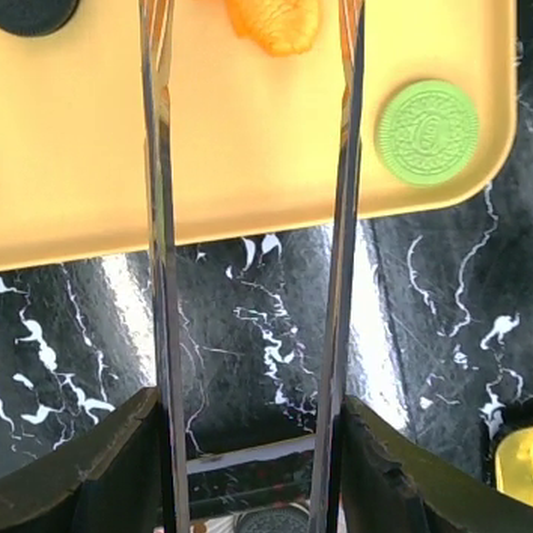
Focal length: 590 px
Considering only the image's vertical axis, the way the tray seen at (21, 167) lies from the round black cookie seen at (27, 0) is down.
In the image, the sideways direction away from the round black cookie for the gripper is right.
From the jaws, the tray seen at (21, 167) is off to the left as seen in the photo.
